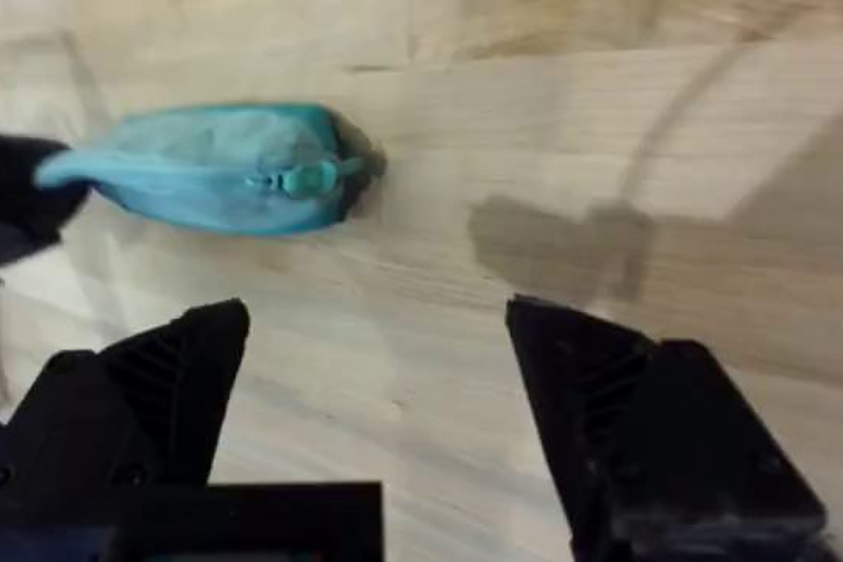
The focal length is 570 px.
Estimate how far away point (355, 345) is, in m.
0.39
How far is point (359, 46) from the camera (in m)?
0.33
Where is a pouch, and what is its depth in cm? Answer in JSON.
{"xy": [219, 169], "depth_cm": 31.1}
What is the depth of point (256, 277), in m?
0.43
